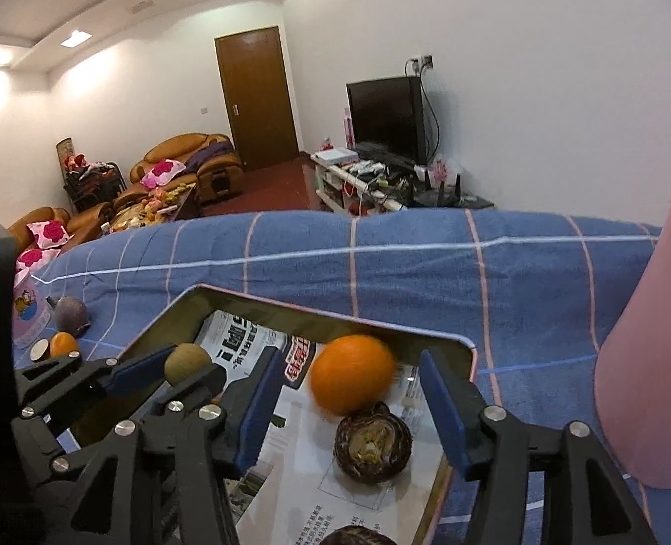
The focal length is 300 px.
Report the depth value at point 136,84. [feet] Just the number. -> 9.3
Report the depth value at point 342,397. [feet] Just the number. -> 0.5
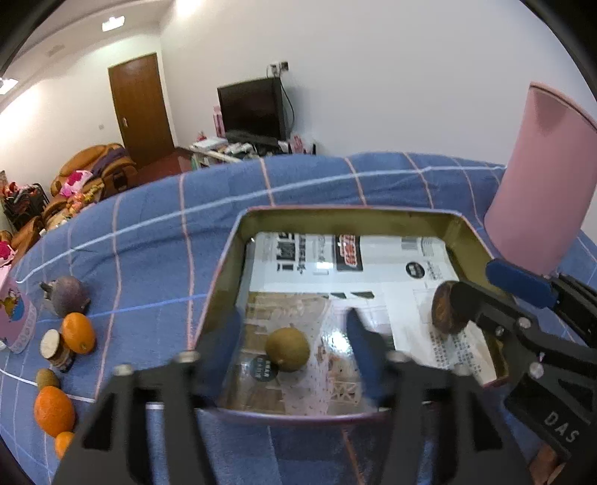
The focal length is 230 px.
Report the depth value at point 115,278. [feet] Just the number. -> 0.6
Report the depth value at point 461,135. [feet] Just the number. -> 2.2
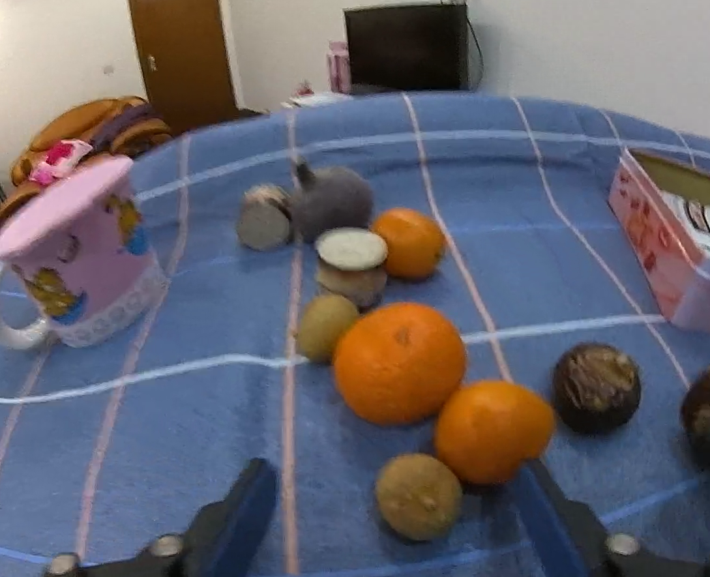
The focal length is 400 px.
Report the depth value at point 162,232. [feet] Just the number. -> 0.9
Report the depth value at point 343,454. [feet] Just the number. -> 0.4
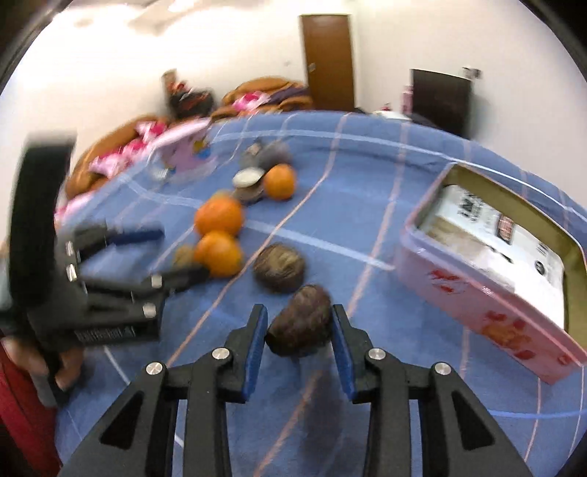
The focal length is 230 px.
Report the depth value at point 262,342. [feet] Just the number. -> 0.3
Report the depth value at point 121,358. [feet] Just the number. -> 0.4
